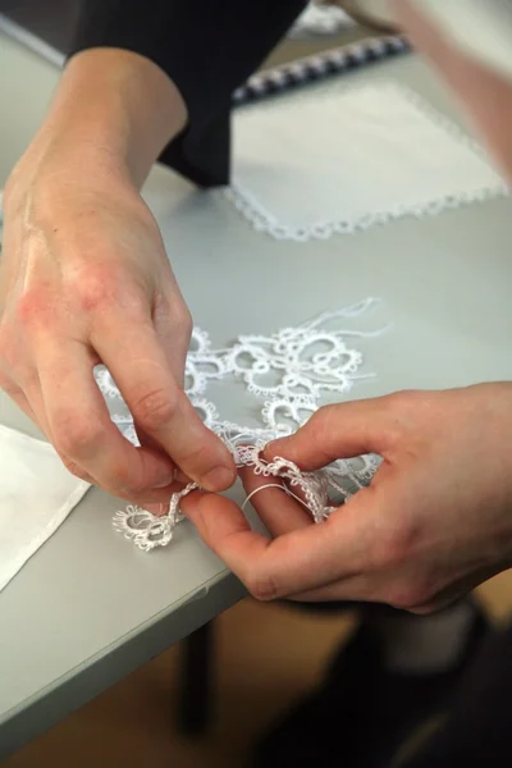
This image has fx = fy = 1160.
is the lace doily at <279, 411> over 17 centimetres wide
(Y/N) N
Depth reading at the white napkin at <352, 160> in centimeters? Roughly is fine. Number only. 69
